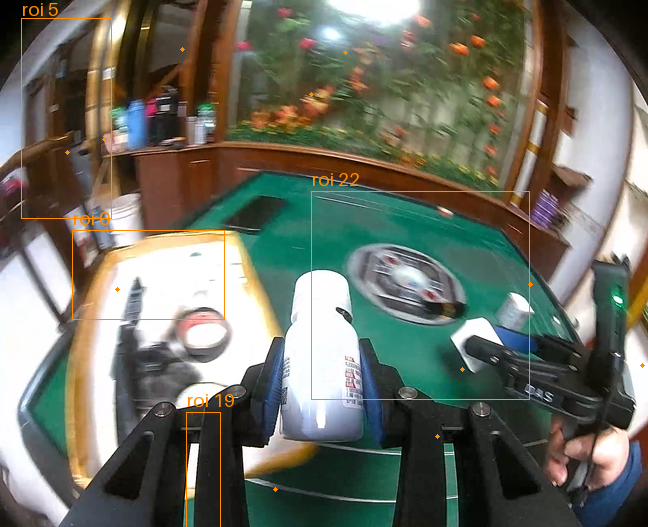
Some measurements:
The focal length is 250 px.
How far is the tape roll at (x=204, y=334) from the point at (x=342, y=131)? Approx. 132.3 centimetres
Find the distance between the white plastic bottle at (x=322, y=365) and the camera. Approx. 9.5 centimetres
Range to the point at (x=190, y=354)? Approx. 19.7 centimetres
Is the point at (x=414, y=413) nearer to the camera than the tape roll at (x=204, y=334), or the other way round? The point at (x=414, y=413)
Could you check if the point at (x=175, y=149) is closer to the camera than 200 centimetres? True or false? True
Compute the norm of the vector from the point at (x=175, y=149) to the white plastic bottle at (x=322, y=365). Approx. 154.2 centimetres
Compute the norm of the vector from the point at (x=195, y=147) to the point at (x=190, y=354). Approx. 141.0 centimetres
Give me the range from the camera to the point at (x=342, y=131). Approx. 118.8 centimetres
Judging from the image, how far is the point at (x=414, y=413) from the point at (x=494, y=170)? Approx. 160.4 centimetres
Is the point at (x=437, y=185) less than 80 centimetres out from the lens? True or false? False
